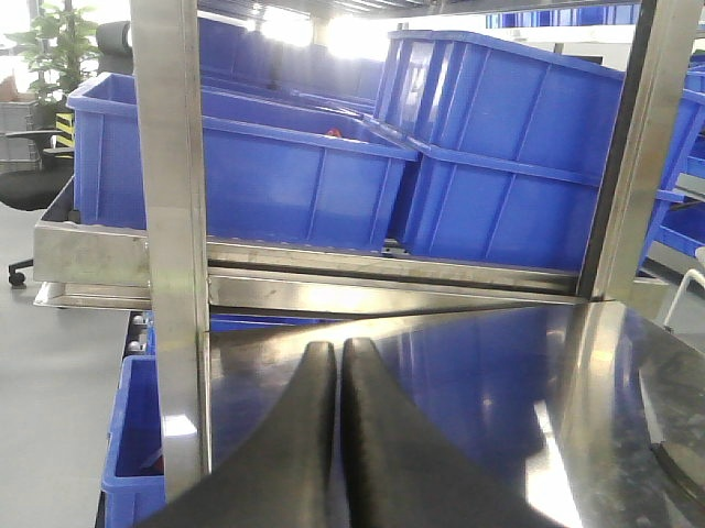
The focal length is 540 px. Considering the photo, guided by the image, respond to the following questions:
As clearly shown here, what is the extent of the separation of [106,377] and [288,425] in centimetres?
188.0

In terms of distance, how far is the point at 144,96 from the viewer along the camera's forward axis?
549 millimetres

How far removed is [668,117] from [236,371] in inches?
25.58

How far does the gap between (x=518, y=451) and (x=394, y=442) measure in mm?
478

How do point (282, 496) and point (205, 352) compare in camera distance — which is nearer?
point (282, 496)

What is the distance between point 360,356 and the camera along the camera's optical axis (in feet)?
0.357

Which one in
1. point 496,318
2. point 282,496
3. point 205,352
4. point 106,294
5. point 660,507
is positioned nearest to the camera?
point 282,496

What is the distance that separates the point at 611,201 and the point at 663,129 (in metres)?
0.115

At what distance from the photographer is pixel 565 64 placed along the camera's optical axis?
30.63 inches

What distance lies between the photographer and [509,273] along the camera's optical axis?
2.709 ft

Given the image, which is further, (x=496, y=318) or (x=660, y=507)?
(x=496, y=318)

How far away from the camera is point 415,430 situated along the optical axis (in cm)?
8.1

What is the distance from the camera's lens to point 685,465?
0.479 meters

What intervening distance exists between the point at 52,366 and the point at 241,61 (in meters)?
1.183

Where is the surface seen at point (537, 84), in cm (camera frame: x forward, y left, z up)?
(78.2, -28.1, 22.1)

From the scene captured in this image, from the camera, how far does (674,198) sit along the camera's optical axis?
0.862 metres

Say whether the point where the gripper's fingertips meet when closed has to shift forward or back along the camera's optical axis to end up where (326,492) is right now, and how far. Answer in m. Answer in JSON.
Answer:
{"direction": "back", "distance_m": 0.056}

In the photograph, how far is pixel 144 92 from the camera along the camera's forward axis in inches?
21.63

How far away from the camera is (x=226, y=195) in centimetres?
76.4

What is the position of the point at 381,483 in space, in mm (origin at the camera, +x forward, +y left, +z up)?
(67, -5, -30)

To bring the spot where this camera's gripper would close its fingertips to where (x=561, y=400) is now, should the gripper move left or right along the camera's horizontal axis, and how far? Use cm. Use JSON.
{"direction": "right", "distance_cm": 23.2}

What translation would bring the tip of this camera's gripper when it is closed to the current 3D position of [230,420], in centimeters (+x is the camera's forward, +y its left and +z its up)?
(39.8, 10.3, -14.2)

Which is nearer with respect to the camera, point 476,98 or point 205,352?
point 205,352

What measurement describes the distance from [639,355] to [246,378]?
0.477 m

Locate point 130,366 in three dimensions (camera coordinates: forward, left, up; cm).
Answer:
(106.6, 40.5, -24.8)

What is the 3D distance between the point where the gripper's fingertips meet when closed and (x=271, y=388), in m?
0.466

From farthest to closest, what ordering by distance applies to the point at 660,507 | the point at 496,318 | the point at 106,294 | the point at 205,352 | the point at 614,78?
1. the point at 614,78
2. the point at 496,318
3. the point at 106,294
4. the point at 205,352
5. the point at 660,507
